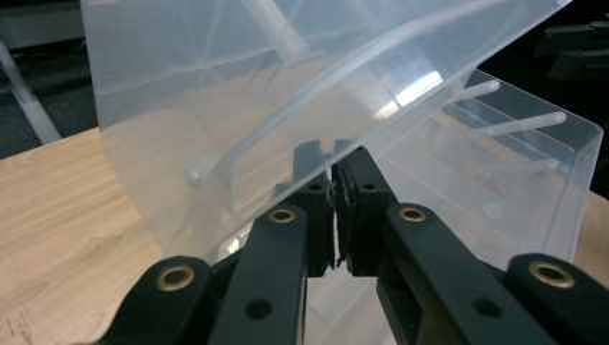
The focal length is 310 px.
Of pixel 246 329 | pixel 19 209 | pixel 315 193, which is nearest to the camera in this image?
pixel 246 329

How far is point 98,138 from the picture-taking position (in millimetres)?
408

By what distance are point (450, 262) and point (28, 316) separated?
0.341m

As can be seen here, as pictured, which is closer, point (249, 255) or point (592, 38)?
point (249, 255)

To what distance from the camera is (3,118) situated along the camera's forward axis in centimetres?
129.9

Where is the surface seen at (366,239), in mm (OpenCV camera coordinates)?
(17, 18, 87)

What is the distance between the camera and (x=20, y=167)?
35.8 cm

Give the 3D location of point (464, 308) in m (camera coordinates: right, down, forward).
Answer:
(0.026, 0.022, 0.050)

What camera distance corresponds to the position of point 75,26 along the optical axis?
1.381 meters

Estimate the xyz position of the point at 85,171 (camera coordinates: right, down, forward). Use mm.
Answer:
(-260, -1, 367)

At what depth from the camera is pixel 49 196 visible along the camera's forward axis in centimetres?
33.8

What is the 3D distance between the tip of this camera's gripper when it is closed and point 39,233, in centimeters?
34.1

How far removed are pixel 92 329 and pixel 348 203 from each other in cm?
28.0

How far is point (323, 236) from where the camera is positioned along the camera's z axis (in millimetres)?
88

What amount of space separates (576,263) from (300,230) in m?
0.467

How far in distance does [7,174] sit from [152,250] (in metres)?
0.201

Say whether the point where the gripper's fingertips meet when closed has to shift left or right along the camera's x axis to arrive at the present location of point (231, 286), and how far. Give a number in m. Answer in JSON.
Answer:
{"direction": "left", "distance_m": 0.018}

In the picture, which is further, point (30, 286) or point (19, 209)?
point (19, 209)

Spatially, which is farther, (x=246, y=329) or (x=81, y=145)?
(x=81, y=145)

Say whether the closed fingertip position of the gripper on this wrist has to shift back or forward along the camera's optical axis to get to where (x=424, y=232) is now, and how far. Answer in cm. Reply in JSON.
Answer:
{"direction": "back", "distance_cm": 3.7}

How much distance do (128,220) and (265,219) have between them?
1.030 ft

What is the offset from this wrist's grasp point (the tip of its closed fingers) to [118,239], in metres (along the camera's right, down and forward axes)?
(-0.194, 0.072, 0.208)

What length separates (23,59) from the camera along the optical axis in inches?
63.64

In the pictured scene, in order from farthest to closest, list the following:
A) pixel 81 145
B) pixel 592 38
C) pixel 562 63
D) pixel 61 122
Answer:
pixel 61 122
pixel 81 145
pixel 592 38
pixel 562 63

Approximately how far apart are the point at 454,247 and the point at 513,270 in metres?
0.011

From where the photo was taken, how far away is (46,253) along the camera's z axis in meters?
0.295

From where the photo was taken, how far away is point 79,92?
150.0 centimetres
